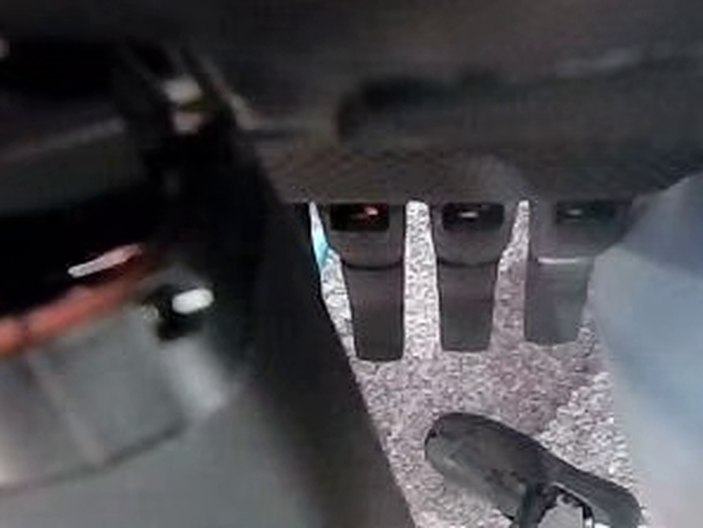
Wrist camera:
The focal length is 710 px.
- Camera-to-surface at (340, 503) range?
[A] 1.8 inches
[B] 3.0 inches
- [B]
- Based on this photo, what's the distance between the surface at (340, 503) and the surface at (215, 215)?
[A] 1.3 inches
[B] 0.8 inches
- [A]
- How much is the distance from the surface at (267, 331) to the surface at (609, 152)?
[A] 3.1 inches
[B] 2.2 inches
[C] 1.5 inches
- [C]
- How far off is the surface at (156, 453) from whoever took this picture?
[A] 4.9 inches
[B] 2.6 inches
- [B]
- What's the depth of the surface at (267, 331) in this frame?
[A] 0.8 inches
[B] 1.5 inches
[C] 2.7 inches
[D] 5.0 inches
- [C]
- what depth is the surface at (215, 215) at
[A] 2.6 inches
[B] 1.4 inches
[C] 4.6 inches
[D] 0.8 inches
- [A]
